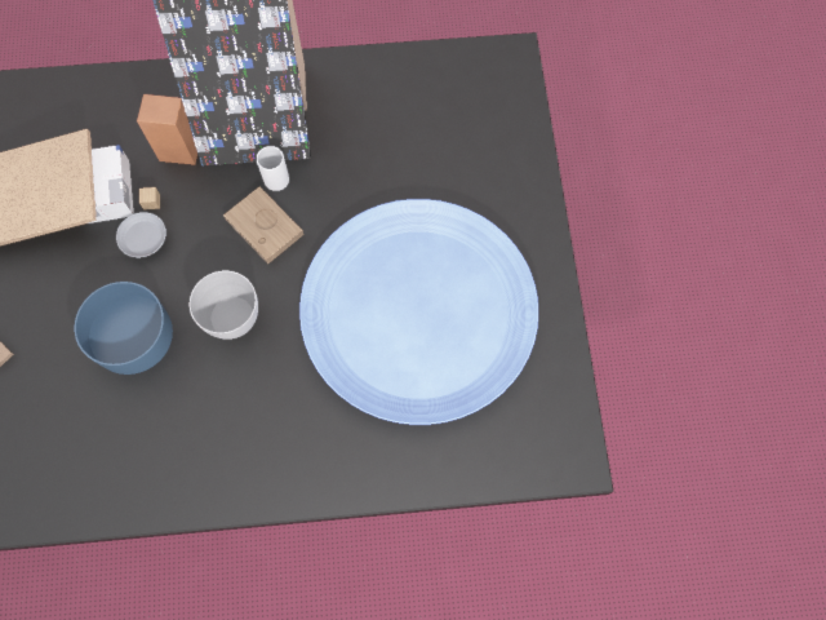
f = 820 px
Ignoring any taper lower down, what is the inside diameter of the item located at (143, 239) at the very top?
5.5 centimeters
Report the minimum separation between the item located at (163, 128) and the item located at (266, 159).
8.6 centimeters
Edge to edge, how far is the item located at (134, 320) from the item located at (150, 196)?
10.9 centimeters
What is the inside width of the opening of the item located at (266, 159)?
2.9 centimeters
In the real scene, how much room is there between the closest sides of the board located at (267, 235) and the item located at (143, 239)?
6.9 centimeters
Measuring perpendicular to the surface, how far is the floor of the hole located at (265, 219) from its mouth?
0.4 centimeters
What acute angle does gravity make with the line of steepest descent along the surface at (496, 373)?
60°
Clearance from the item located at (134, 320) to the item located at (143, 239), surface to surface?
4.4 centimeters
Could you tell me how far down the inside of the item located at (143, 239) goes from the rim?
0.8 centimeters
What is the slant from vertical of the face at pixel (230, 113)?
19°
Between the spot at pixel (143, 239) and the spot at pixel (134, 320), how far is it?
10.3 centimeters
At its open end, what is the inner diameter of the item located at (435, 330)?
26.4 centimeters
